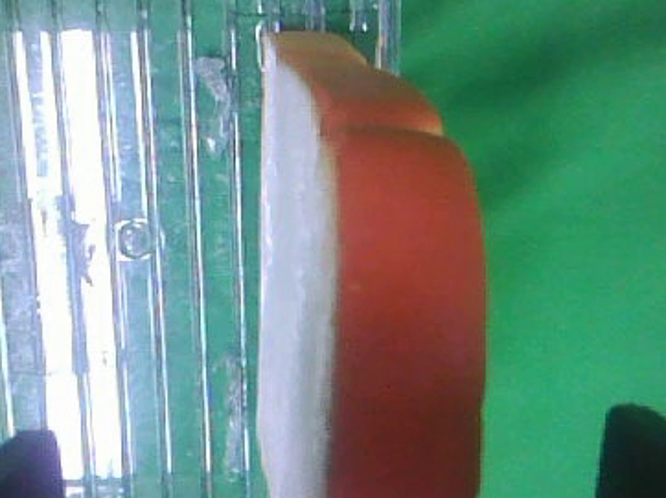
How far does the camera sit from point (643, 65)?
0.235 metres

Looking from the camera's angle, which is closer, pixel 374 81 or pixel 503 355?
pixel 374 81

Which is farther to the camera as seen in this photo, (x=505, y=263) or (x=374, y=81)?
(x=505, y=263)

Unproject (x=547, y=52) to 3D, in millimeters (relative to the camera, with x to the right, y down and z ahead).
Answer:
(54, -50, 234)

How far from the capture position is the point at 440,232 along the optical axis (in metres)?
0.114

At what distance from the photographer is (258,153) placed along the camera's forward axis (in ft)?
0.785

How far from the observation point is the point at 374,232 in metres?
0.112

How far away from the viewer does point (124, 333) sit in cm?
25.2

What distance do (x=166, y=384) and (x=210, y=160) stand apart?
6.4 centimetres

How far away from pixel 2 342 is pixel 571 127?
16.3 centimetres

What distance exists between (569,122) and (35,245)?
14.4 centimetres

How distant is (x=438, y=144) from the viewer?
12.3cm

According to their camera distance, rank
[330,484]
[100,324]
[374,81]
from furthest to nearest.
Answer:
1. [100,324]
2. [374,81]
3. [330,484]

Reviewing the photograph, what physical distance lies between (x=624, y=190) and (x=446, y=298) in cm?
14.7

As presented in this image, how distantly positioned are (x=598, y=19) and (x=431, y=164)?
134 mm

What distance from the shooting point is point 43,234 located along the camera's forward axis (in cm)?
24.5

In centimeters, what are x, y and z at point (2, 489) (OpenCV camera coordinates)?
(-3.5, 2.6, 9.8)

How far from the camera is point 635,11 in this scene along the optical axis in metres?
0.232

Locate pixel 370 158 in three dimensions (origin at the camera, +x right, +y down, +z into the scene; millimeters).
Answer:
(5, -12, 118)

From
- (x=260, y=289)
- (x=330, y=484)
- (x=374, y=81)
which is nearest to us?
(x=330, y=484)

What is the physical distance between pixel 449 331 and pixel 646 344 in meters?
0.160

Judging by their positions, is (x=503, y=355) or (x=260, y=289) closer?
(x=260, y=289)

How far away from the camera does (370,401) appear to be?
0.109m
